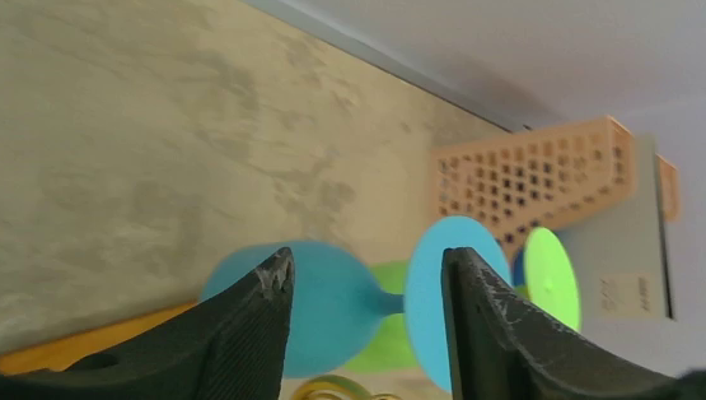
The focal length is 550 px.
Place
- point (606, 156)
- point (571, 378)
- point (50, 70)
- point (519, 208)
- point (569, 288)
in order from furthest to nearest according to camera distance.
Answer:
point (519, 208), point (606, 156), point (50, 70), point (569, 288), point (571, 378)

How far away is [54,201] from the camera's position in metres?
0.45

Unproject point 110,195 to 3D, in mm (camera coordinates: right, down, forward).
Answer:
(-202, -5, 480)

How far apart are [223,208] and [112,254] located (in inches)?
4.44

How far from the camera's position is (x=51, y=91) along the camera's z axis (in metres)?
0.46

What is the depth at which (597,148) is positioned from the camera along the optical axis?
0.63m

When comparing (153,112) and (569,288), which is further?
(153,112)

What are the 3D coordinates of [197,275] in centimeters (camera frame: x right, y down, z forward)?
(-14.3, 7.0, 53.1)

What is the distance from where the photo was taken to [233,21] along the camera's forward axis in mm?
585

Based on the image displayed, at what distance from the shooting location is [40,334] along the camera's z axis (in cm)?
43.5

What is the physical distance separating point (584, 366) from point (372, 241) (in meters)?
0.64

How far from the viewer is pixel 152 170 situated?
50.8 cm

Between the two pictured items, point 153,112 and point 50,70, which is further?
point 153,112

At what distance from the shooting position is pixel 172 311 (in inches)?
19.44

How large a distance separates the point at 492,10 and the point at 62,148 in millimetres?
488

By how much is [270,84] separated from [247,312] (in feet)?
1.76

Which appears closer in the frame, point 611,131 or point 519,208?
point 611,131

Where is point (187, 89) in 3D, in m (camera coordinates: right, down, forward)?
(-0.159, -0.107, 0.540)

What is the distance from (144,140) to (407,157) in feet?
1.25

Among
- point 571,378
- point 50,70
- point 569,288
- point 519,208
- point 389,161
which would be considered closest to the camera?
point 571,378

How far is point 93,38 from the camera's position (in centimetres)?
48.0

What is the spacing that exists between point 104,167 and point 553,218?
20.87 inches

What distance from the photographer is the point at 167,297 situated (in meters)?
0.51
